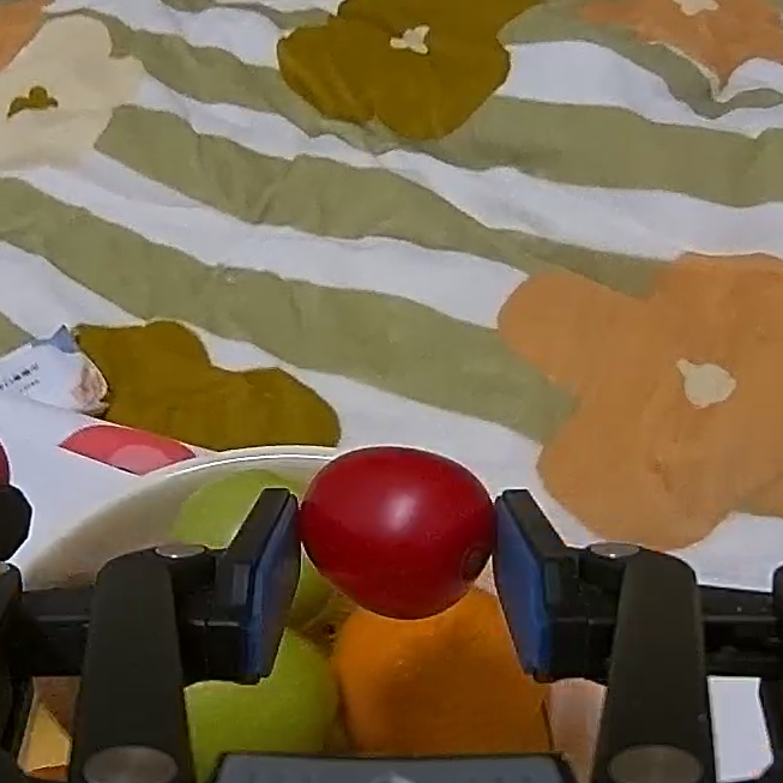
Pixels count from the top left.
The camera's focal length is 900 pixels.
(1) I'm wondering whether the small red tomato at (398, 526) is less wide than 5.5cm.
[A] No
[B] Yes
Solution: [B] Yes
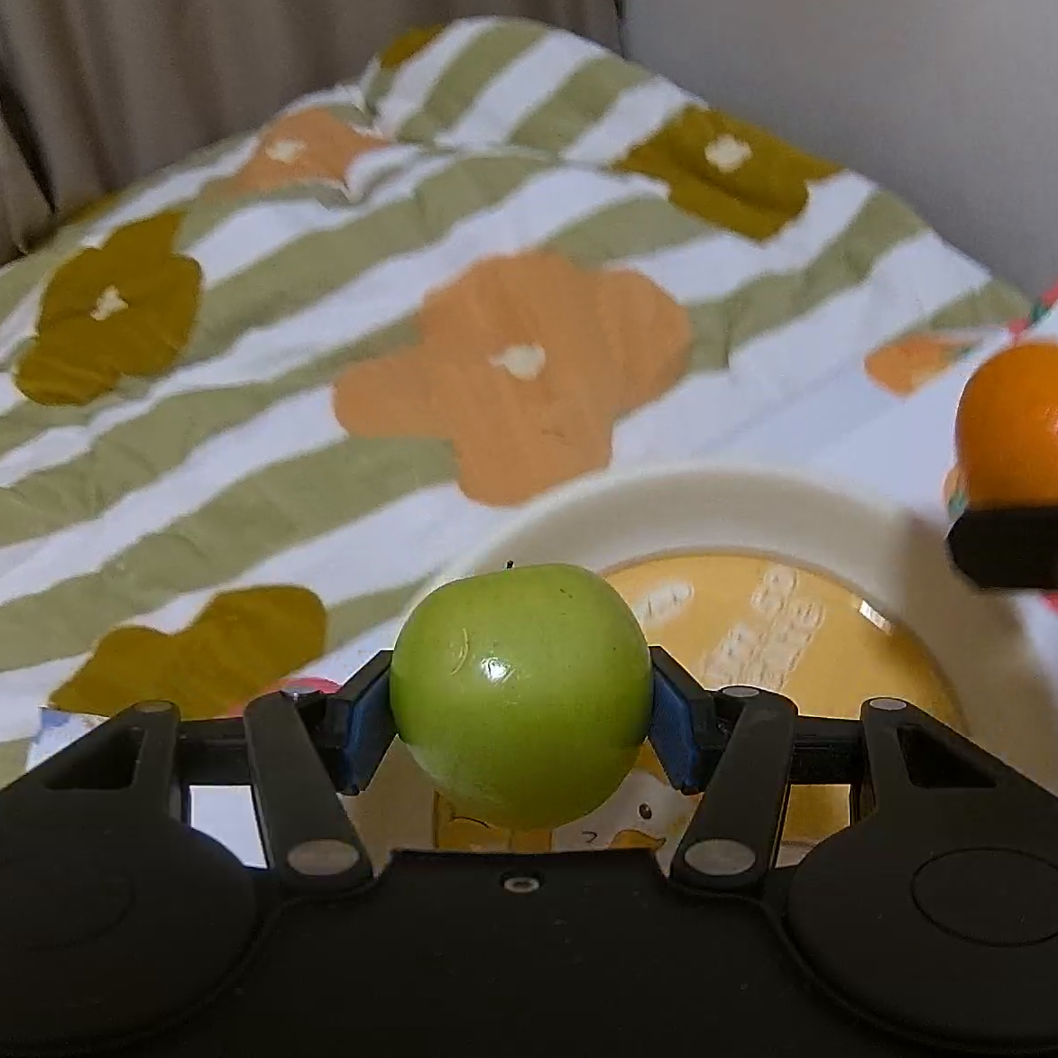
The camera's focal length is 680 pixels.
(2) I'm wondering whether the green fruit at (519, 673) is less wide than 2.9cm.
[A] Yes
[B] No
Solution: [B] No
